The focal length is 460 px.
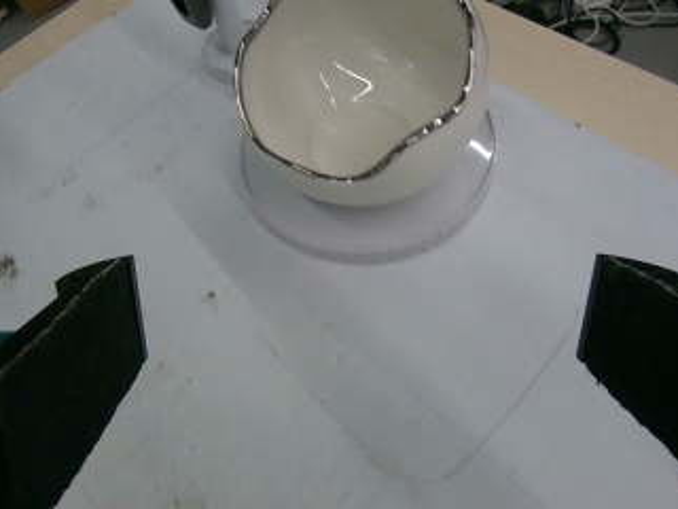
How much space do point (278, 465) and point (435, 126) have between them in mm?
182

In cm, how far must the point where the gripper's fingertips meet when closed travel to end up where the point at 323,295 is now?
16.0

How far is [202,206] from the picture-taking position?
305 mm

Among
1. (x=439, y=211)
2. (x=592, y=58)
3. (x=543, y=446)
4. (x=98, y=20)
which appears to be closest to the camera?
(x=543, y=446)

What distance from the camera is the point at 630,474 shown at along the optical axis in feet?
0.721

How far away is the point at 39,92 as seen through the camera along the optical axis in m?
0.379

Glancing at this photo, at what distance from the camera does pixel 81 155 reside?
1.116ft

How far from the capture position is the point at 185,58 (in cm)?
37.6

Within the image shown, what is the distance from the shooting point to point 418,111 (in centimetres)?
28.9

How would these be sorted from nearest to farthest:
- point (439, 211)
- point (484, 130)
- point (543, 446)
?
point (543, 446) → point (439, 211) → point (484, 130)

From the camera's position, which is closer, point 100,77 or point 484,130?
point 484,130

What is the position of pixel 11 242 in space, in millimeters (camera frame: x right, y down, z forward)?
(-233, -8, 311)

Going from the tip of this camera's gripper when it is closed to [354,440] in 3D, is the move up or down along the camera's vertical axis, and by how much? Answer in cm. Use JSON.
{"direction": "down", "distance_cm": 8.6}

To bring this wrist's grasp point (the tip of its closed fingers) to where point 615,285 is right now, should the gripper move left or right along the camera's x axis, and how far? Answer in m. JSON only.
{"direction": "right", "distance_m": 0.047}

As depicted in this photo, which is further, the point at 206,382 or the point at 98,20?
the point at 98,20

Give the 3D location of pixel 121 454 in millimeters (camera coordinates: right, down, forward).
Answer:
(-118, 109, 240)

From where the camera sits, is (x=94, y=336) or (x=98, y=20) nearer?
(x=94, y=336)

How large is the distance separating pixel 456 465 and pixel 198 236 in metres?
0.200

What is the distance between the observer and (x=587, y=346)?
9.2cm

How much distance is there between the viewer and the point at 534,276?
0.266 meters

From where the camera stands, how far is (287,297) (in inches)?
10.68

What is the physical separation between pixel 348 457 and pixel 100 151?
0.925ft

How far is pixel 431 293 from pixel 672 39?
1.150m

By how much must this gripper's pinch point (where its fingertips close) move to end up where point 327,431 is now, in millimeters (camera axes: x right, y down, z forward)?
(-8, 83, 126)

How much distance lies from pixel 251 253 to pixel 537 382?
0.574 ft

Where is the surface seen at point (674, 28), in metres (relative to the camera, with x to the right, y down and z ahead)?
(0.743, -0.501, 1.067)

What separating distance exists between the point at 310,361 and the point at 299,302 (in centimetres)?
3.6
